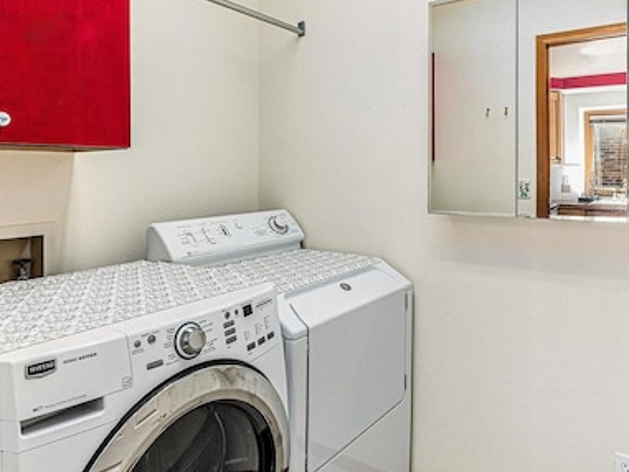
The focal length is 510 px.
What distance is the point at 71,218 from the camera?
187 cm

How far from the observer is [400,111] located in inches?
79.9

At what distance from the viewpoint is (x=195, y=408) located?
1236mm

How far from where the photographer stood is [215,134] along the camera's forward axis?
7.66ft

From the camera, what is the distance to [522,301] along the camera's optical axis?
1.80 metres

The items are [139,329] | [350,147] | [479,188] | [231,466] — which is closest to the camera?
[139,329]

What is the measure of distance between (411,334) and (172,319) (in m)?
1.16

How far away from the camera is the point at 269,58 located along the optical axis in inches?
97.1

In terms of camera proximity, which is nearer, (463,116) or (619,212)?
(619,212)

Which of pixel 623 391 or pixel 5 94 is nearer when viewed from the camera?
pixel 5 94

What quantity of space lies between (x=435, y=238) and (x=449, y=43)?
29.2 inches

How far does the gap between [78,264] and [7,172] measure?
0.40 meters

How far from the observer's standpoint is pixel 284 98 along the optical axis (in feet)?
7.96

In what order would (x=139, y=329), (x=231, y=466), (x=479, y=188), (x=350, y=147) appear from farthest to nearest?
(x=350, y=147) > (x=479, y=188) > (x=231, y=466) > (x=139, y=329)

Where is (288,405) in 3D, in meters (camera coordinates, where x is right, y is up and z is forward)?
(-0.07, -0.47, 1.48)

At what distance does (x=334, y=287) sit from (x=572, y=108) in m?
0.98

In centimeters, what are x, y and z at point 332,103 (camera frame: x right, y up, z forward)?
(8, 60, 224)

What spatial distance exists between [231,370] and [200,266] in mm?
741

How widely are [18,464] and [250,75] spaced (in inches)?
76.7

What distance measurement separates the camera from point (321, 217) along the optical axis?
2.33 meters

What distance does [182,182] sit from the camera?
2.22m

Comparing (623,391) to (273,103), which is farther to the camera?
(273,103)

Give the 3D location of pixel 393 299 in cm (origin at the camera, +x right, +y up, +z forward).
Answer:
(30, -23, 192)
